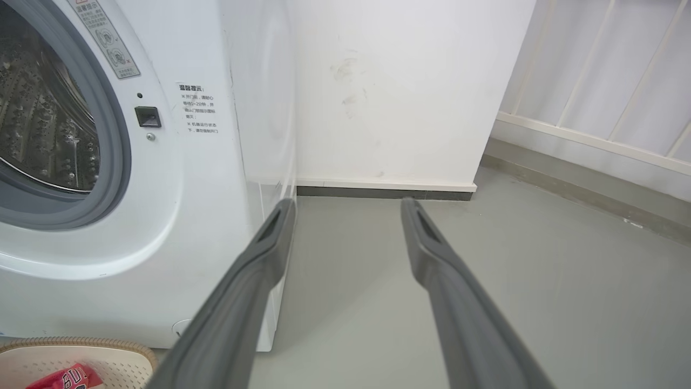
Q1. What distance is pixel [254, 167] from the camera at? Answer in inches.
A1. 13.7 inches

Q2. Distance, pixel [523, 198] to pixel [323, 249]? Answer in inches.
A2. 34.7 inches

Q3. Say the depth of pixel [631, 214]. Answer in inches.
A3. 39.6 inches

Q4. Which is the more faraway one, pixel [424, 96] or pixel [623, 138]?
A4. pixel [623, 138]

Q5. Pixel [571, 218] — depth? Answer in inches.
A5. 39.8 inches

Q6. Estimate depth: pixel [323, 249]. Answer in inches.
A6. 32.0 inches

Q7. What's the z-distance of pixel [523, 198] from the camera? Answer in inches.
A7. 43.8 inches

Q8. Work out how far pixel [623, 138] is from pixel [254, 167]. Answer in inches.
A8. 65.6 inches

